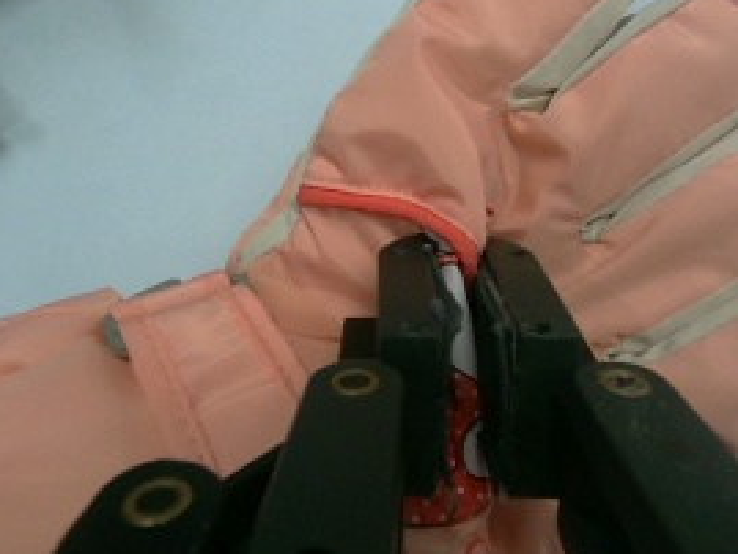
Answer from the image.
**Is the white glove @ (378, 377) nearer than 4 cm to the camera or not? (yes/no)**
no white glove in this image

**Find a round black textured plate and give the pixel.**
not in this picture

